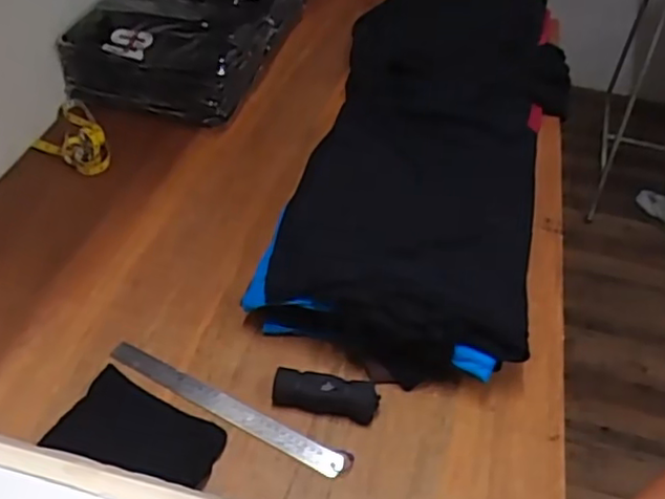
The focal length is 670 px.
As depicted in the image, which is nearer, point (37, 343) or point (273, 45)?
point (37, 343)

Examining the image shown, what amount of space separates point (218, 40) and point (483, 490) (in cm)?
82.7

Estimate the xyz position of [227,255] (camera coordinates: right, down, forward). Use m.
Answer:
(-0.156, 0.009, 0.986)

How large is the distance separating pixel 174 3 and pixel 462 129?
1.957ft

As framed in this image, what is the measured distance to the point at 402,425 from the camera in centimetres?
80.9

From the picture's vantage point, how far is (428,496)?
0.757 m

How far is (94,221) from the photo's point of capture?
3.300 feet

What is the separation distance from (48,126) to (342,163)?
53.4 cm

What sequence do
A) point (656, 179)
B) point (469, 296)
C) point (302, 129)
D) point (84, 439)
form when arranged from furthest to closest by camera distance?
1. point (656, 179)
2. point (302, 129)
3. point (469, 296)
4. point (84, 439)

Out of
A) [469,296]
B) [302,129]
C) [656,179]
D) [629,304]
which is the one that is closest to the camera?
[469,296]

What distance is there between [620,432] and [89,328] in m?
1.433

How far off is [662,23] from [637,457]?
140.3 centimetres

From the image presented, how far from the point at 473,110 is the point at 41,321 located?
819mm

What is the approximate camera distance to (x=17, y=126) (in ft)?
3.864

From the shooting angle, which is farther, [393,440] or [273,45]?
[273,45]

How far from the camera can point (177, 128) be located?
3.921 feet

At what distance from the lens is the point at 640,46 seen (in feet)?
8.008

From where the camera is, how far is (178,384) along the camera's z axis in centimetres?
82.6

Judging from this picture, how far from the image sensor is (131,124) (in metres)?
1.183

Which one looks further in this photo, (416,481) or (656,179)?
(656,179)

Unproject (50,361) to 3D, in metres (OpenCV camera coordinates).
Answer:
(-0.360, 0.143, 0.852)

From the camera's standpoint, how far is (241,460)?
2.499 ft

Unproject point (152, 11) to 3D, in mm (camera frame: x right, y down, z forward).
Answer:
(-330, -438, 1224)
